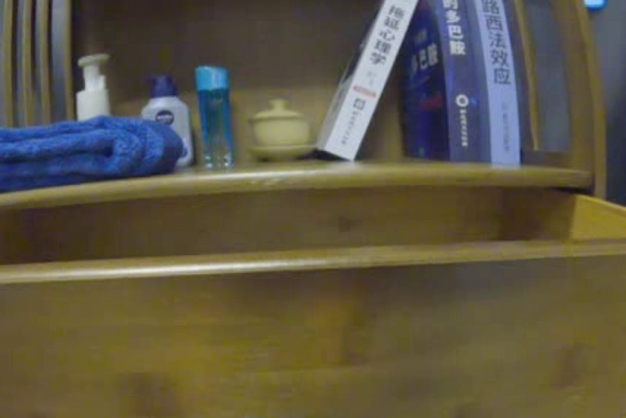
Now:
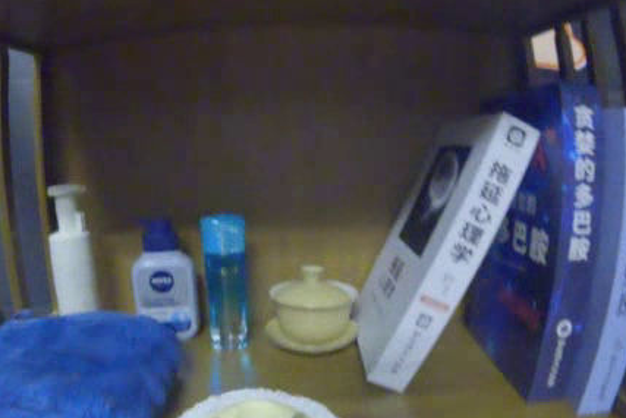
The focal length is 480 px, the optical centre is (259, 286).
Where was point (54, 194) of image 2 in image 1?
[83, 63]
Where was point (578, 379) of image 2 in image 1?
[484, 137]
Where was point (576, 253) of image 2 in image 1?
[456, 49]
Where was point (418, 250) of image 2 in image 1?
[351, 72]
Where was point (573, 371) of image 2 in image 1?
[480, 133]
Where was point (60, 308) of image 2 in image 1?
hidden
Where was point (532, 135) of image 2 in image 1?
out of view
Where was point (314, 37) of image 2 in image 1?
out of view
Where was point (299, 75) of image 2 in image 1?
out of view
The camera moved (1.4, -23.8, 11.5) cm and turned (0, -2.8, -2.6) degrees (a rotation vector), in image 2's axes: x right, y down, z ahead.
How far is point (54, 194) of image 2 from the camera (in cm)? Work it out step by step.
In image 1: (83, 63)
Lens distortion: too large to triangulate
Depth by eye ≈ 42.3 cm
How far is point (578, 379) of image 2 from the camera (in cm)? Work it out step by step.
In image 1: (484, 137)
Lens distortion: too large to triangulate
Depth by eye ≈ 29.6 cm
